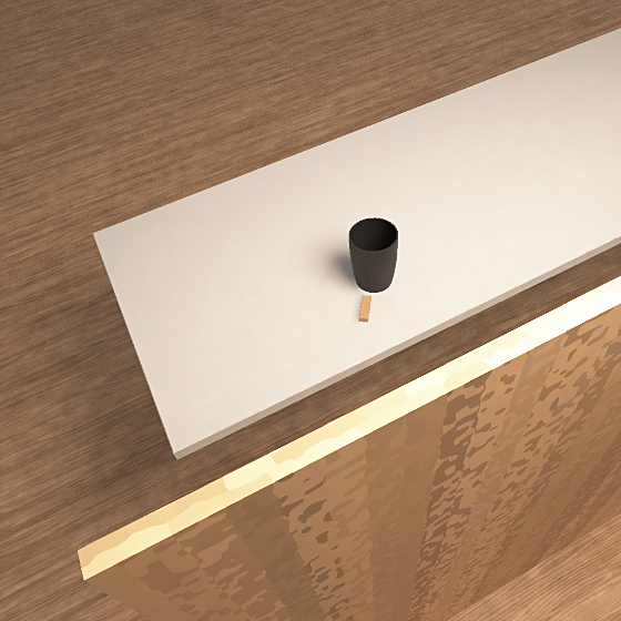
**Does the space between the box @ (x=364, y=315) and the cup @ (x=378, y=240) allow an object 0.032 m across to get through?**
No

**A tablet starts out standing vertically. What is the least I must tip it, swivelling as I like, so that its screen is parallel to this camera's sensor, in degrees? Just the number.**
51

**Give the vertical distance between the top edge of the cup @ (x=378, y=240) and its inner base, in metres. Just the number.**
0.122

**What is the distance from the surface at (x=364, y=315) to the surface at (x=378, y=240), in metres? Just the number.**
0.162

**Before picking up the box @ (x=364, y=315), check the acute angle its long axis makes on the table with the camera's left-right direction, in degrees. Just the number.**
80

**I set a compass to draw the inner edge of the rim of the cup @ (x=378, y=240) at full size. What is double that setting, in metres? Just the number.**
0.088

